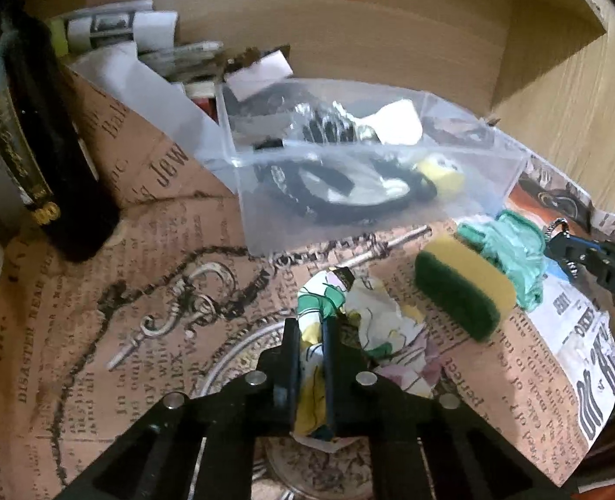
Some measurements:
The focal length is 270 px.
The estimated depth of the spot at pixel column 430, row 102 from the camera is 272 mm.
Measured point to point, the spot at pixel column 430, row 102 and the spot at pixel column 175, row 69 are 288 mm apart.
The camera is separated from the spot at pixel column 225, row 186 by 199 mm.
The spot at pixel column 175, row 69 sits 181 mm from the camera.
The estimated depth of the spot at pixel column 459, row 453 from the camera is 42 mm.
